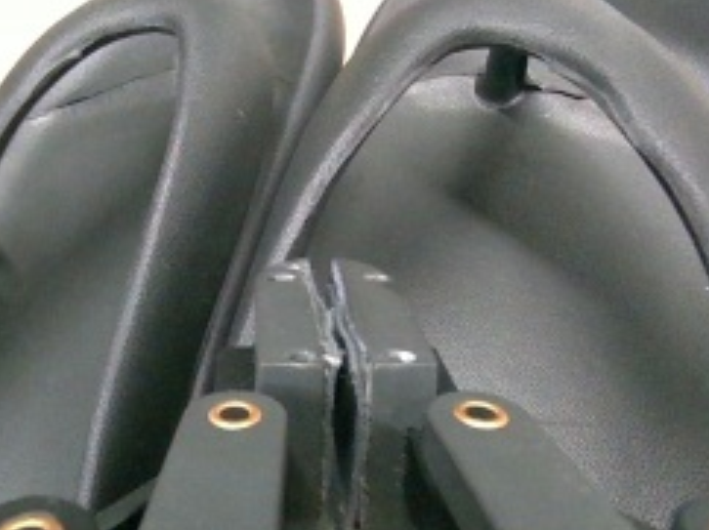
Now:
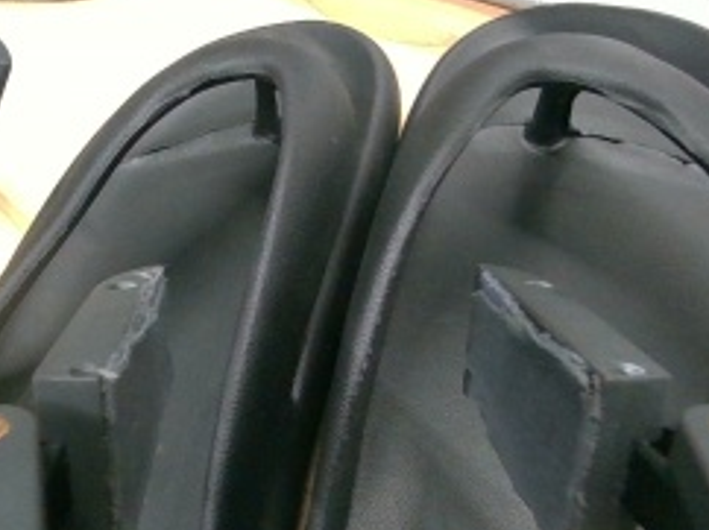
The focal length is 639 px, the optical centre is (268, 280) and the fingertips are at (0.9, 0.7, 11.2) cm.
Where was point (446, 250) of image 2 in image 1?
[374, 225]
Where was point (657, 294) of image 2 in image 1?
[603, 288]
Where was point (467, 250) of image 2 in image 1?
[397, 226]
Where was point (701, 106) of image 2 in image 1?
[656, 83]
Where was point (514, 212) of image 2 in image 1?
[455, 182]
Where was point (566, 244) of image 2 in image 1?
[509, 223]
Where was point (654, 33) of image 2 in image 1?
out of view
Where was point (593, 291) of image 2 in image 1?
[530, 280]
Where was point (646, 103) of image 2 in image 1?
[590, 78]
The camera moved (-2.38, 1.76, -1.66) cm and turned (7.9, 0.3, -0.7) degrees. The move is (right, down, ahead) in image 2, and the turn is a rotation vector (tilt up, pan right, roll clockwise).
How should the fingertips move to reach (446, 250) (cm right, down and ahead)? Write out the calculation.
Same point in image 1: (374, 225)
Lens distortion: small
With the camera's turn undone = (374, 225) rotated by (-7.9, -0.3, 0.7) degrees = (370, 315)
Disparity in x = 370 - 446 = -76 px
Pixels from centre = 370 - 268 = 102 px
Depth = (focal length * move right - pixels from centre * move ahead) / disparity = (639 * (-2.38) - 102 * (-1.66)) / (-76) = (-1520.82 - (-169.32)) / (-76) = -1351.5 / (-76) = 17.8 cm
Right of the camera = (x - centre x) * depth / focal length = (446 - 268) * 17.8 / 639 = 5.0 cm
Down from the camera = (y - centre y) * depth / focal length = (250 - 280) * 17.8 / 639 = -0.8 cm
From the fingertips = (right, down, depth) - fingertips = (5.0, -0.8, 17.8) - (0.9, 0.7, 11.2) = (4.1, -1.5, 6.6) cm
Is that point where the fingertips would close? no
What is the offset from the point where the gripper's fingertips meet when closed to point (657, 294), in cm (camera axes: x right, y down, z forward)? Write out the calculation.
Same point in image 1: (603, 288)
Lens distortion: small
With the camera's turn undone = (603, 288) rotated by (-7.9, -0.3, 0.7) degrees = (602, 381)
Disparity in y = 381 - 294 = 87 px
Pixels from centre = 381 - 280 = 101 px
Depth = (focal length * move down - pixels from centre * move ahead) / disparity = (639 * 1.76 - 101 * (-1.66)) / 87 = (1124.64 - (-167.66)) / 87 = 1292.3 / 87 = 14.9 cm
Right of the camera = (x - centre x) * depth / focal length = (657 - 268) * 14.9 / 639 = 9.1 cm
Down from the camera = (y - centre y) * depth / focal length = (294 - 280) * 14.9 / 639 = 0.3 cm
From the fingertips = (right, down, depth) - fingertips = (9.1, 0.3, 14.9) - (0.9, 0.7, 11.2) = (8.2, -0.4, 3.7) cm
Is that point where the fingertips would close? no
